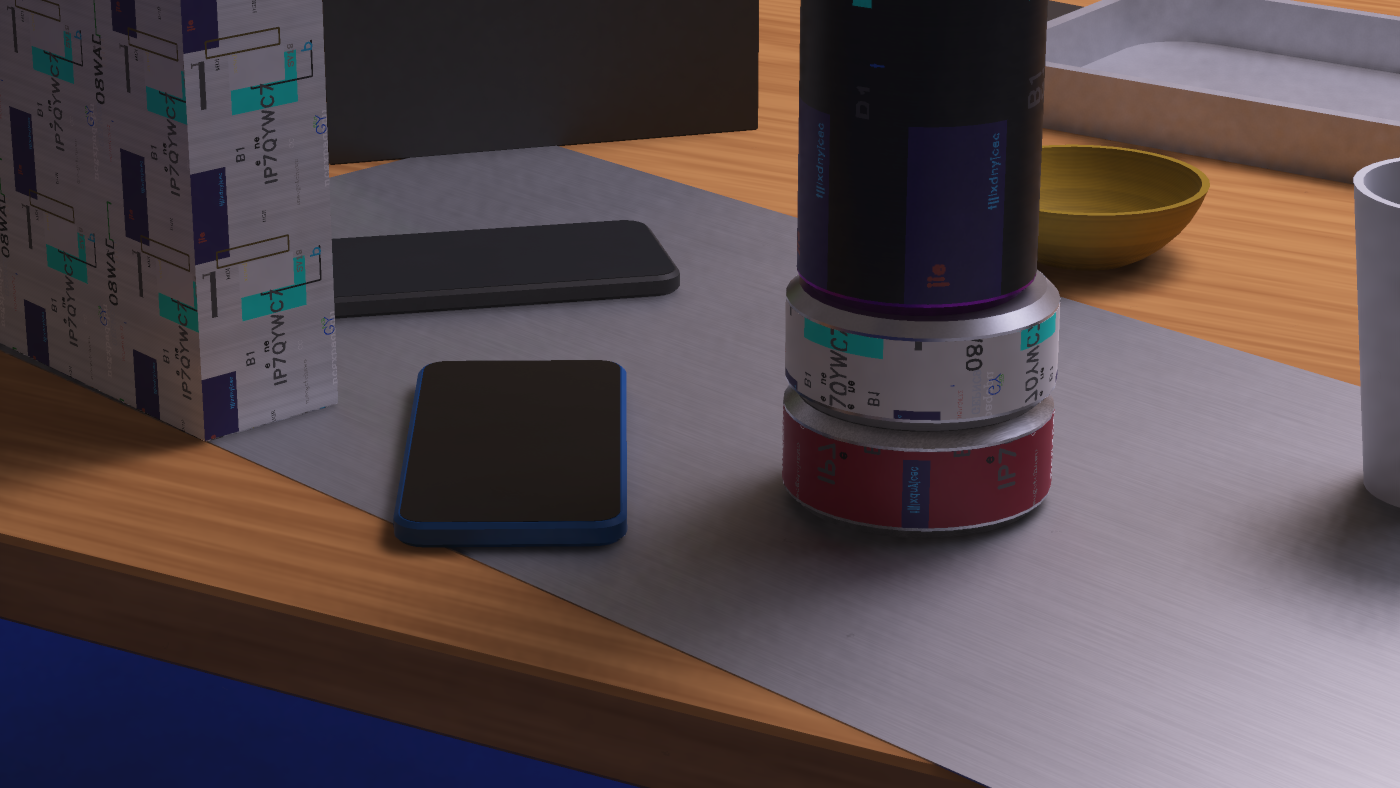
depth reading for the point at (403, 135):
1.36 meters
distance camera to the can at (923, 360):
0.95 meters
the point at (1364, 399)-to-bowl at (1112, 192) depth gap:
0.27 meters
